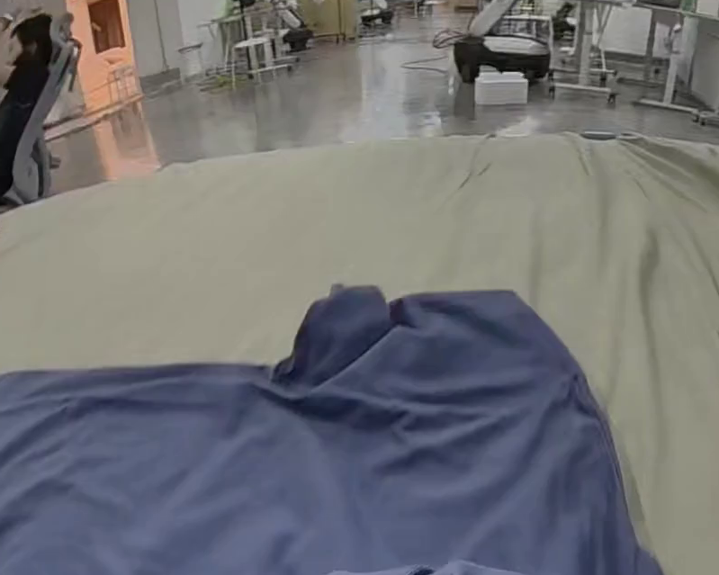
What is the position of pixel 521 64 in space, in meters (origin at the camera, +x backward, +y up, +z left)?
(-3.317, 1.610, -1.018)

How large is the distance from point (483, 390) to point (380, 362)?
73 millimetres

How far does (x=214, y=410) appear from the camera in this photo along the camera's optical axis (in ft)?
1.206

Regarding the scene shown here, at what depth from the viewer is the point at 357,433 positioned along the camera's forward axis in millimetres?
321

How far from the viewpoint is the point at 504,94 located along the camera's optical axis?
9.845 ft

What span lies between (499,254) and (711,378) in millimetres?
240

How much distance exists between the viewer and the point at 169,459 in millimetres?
338

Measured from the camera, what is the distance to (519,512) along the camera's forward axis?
9.59 inches

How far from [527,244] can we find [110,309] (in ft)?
1.486

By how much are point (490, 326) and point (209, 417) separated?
0.713ft

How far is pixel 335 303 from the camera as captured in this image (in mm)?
373

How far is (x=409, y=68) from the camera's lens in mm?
4457

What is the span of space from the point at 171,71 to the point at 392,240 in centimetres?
670.0

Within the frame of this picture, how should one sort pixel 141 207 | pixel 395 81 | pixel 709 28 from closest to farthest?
pixel 141 207, pixel 709 28, pixel 395 81

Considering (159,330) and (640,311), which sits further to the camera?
(159,330)

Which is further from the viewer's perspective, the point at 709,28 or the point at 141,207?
the point at 709,28

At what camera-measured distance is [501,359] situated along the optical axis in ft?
1.125

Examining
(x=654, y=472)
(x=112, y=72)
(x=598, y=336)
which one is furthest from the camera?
(x=112, y=72)

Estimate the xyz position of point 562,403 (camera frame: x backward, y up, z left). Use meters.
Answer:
(-0.300, -0.072, -0.128)

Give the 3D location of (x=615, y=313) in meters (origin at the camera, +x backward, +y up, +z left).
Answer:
(-0.387, -0.016, -0.209)

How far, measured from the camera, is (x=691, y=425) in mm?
277

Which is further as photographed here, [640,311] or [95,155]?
[95,155]

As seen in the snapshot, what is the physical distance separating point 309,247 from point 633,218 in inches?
14.36
